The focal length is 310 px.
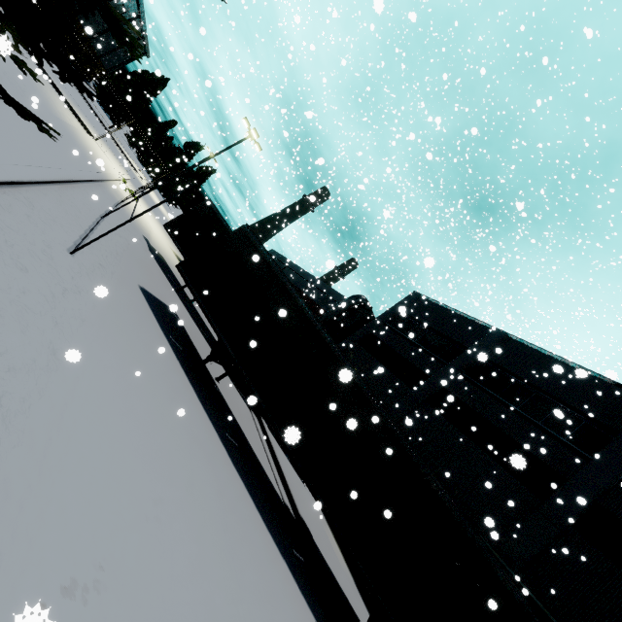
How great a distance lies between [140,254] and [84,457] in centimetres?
1161

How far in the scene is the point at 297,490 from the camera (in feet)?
39.9

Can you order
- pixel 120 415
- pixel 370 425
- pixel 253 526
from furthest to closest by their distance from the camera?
pixel 370 425
pixel 253 526
pixel 120 415

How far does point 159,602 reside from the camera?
3531mm

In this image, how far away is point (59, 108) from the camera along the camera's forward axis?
16.7 m

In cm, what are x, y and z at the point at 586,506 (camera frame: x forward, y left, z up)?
(1217, -1078, -766)

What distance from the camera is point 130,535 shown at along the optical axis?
3.70 m

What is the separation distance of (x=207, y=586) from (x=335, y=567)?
308 inches

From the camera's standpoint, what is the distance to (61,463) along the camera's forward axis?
3445 millimetres

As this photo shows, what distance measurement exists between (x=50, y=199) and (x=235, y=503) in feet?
27.7

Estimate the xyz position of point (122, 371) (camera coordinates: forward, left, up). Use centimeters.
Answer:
(593, 359, -116)

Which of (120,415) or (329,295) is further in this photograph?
(329,295)

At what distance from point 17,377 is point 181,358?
6.41 meters

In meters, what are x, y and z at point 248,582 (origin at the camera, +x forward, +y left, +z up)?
(5.44, 1.10, -4.75)

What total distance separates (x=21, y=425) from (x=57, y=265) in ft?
12.3

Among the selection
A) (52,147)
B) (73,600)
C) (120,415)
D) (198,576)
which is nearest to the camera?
(73,600)

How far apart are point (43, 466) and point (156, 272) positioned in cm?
1241

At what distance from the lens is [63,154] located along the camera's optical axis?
10.8m

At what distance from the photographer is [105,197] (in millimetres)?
13445

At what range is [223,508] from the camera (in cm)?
623

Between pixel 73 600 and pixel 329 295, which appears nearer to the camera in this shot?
pixel 73 600

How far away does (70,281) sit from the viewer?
5.97 meters

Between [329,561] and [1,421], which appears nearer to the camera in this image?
[1,421]
